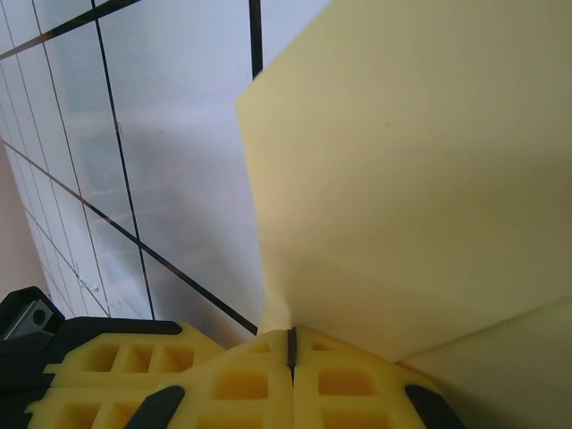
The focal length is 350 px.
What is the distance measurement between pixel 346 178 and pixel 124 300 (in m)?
0.207

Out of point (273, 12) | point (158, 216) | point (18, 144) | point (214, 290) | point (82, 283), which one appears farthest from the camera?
point (18, 144)

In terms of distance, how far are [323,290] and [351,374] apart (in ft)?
0.062

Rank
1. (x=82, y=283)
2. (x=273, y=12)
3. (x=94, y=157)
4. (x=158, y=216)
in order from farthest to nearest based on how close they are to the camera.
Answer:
(x=82, y=283) > (x=94, y=157) > (x=158, y=216) > (x=273, y=12)

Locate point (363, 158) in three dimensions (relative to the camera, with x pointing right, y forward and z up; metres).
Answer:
(0.014, 0.064, 0.011)

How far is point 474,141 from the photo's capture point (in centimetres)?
5.0

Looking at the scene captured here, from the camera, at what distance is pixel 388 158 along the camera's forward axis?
6.0 cm

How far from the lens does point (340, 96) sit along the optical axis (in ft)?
0.210

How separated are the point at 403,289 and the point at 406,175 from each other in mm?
21

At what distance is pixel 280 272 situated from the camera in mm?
92

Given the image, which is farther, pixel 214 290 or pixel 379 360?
pixel 214 290

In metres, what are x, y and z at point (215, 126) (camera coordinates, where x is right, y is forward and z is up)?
(-0.019, 0.097, 0.025)

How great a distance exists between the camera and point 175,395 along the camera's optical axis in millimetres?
61

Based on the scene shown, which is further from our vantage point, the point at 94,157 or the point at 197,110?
the point at 94,157

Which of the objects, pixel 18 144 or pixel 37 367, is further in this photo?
pixel 18 144

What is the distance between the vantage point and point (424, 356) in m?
0.067

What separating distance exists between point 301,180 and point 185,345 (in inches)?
2.89

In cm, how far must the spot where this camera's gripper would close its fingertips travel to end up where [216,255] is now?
4.1

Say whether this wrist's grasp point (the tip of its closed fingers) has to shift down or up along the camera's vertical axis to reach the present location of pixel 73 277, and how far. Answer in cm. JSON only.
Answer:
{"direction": "down", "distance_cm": 2.8}

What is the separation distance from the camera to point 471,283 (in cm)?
5.6

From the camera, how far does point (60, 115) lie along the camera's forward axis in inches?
8.81

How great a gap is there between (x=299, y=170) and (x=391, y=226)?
2.4cm

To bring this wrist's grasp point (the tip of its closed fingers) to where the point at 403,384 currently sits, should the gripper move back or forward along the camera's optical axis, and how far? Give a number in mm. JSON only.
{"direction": "back", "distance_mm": 30}

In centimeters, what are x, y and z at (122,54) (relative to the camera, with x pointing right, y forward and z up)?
(-6.0, 13.0, 6.1)

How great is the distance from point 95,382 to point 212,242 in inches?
2.08

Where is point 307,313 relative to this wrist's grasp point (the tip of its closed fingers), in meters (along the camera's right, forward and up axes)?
(0.003, -0.005, 0.011)

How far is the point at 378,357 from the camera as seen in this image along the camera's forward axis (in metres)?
0.073
